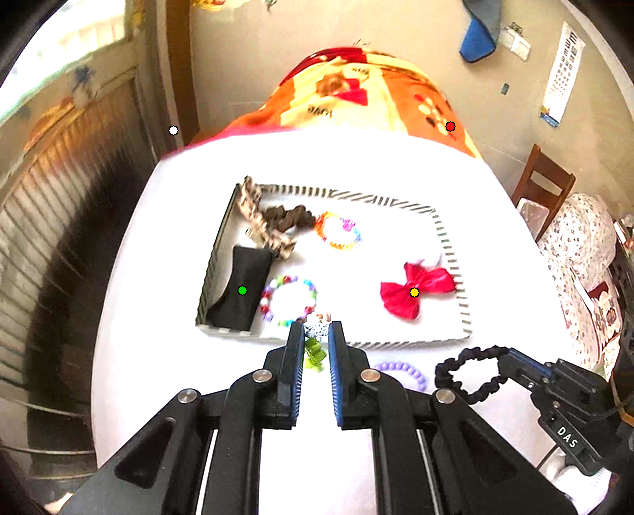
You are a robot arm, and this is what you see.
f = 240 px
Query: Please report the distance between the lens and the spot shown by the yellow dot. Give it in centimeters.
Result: 29.7 cm.
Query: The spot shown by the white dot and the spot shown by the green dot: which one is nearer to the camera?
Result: The spot shown by the green dot.
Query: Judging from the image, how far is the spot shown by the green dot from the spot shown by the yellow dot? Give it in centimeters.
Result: 21.2 cm.
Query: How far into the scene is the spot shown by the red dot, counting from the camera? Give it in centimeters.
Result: 50.1 cm.
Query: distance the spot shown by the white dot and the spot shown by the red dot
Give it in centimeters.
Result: 78.1 cm.
